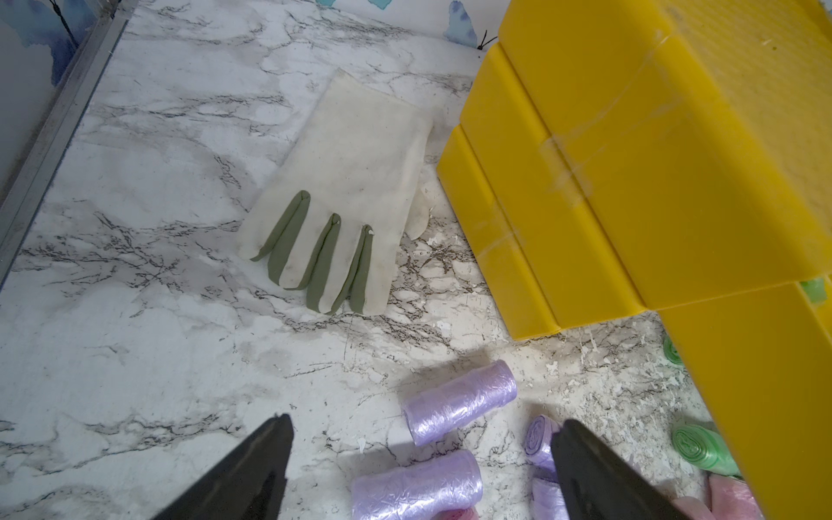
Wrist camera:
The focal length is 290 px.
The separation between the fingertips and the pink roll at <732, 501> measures 39.2 cm.
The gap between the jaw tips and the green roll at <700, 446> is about 36.0 cm.
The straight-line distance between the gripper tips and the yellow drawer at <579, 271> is 15.8 cm.
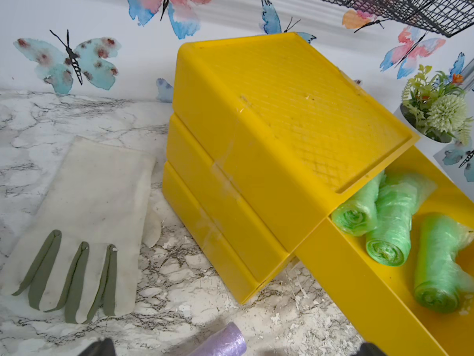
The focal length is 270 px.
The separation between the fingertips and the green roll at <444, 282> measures 22.9 cm.
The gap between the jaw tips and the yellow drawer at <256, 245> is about 17.9 cm.
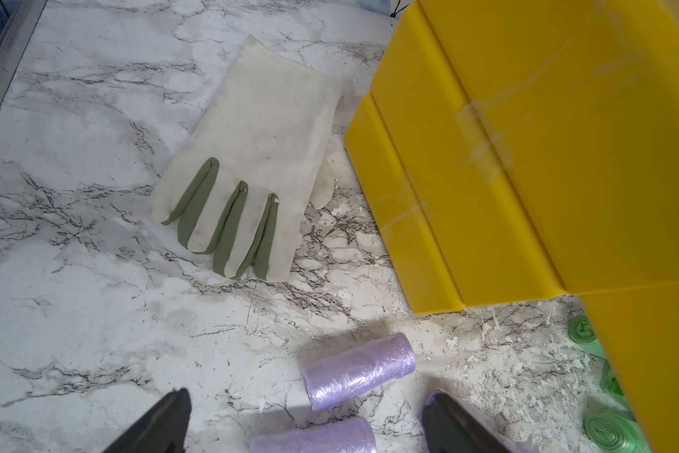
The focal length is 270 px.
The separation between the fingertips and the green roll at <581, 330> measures 37.1 cm.
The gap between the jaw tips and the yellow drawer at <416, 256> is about 19.0 cm.
